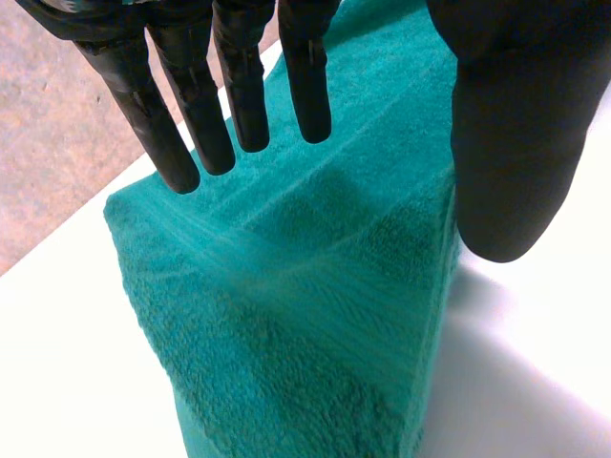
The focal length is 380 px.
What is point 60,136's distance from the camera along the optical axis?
544 mm

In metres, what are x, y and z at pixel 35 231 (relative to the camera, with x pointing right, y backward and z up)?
(-0.410, -0.563, 0.001)

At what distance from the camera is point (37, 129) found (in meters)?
0.53

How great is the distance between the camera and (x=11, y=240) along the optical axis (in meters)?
0.55

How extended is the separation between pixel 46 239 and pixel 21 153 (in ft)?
0.41

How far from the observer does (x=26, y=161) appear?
1.745 ft

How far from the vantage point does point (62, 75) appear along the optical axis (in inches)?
20.60

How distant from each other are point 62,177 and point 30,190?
46 mm

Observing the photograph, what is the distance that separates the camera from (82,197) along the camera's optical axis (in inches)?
22.84

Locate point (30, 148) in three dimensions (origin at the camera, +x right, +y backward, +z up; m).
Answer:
(-0.394, -0.530, 0.120)

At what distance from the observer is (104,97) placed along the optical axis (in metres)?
0.56

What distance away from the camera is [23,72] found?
1.645 feet

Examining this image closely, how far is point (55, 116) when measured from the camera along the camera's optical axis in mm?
534

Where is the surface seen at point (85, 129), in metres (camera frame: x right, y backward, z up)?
(-0.331, -0.556, 0.154)
